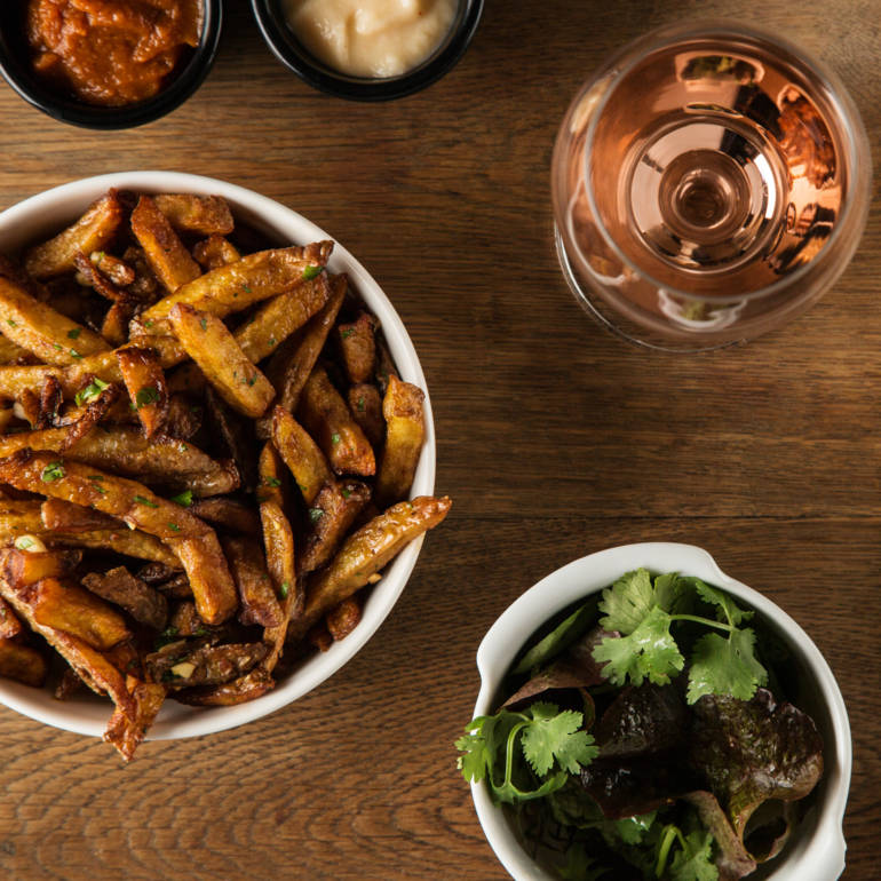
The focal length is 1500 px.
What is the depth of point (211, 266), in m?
0.441
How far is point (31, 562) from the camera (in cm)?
40.7
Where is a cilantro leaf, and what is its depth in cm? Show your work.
Pixel: (525, 752)
Edge pixels: (457, 763), (593, 741)
Span in the image = √((593 - 457)² + (763 - 741)²) = 138 px
Real span ≈ 4.0 cm
Distance from the camera = focal length × real span / span in the image = 1500 × 4.0 / 138 = 43.5 cm
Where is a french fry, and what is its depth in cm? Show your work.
Pixel: (244, 280)
Edge pixels: (143, 317), (331, 248)
Span in the image = √((331 - 143)² + (317 - 248)²) = 200 px
Real span ≈ 5.7 cm
Distance from the camera = focal length × real span / span in the image = 1500 × 5.7 / 200 = 42.8 cm
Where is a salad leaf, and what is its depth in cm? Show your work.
Pixel: (754, 752)
Edge pixels: (692, 727), (818, 779)
Span in the image = √((818 - 692)² + (779 - 727)²) = 136 px
Real span ≈ 3.9 cm
Distance from the camera = focal length × real span / span in the image = 1500 × 3.9 / 136 = 43.0 cm
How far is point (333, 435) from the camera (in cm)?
43.5
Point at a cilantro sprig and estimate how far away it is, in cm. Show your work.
Pixel: (659, 644)
Edge pixels: (600, 608), (767, 672)
Span in the image = √((767 - 600)² + (672 - 608)²) = 179 px
Real span ≈ 5.1 cm
Distance from the camera = focal length × real span / span in the image = 1500 × 5.1 / 179 = 42.7 cm
